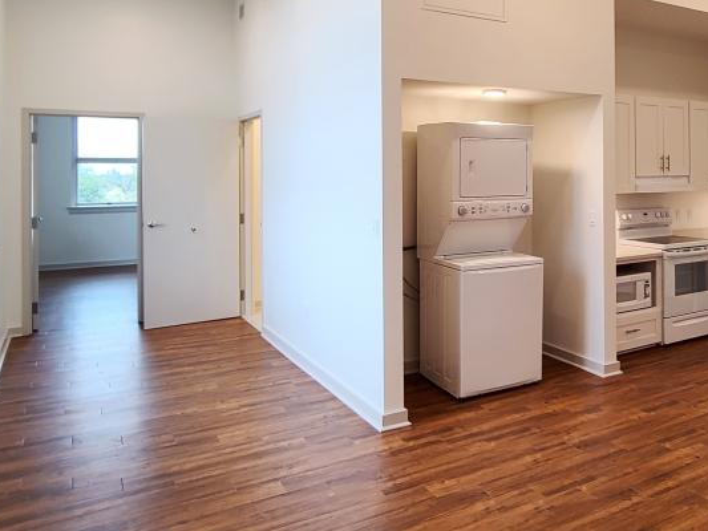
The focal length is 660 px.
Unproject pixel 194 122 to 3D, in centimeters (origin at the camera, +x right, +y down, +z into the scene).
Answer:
(-148, -142, 698)

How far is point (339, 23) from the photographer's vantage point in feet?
14.1

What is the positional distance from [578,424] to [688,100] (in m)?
3.50

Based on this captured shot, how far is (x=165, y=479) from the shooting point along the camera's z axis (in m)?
3.57

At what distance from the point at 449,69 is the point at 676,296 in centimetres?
285

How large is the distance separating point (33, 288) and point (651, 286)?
557 centimetres

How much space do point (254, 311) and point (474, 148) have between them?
3798mm

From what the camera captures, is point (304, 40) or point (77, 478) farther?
point (304, 40)

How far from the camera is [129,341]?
258 inches

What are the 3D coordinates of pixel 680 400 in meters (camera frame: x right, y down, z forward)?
(2.07, 0.87, 3.96)

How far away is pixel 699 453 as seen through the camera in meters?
3.20

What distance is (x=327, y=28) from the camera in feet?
14.7

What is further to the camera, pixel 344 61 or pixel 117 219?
pixel 117 219

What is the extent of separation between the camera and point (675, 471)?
3.03 m

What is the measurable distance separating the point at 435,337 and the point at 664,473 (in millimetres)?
1866

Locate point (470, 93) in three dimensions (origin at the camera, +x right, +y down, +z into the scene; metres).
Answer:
(0.84, -1.23, 4.63)

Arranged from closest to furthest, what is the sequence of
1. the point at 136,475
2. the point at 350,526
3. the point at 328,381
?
the point at 350,526
the point at 136,475
the point at 328,381

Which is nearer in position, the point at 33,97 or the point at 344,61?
the point at 344,61

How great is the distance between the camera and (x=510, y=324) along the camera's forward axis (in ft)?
14.0

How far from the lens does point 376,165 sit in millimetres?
3847

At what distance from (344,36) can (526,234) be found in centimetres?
202

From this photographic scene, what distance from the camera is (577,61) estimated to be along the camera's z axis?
429 cm

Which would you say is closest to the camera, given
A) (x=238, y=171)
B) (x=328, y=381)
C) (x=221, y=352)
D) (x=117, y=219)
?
(x=328, y=381)
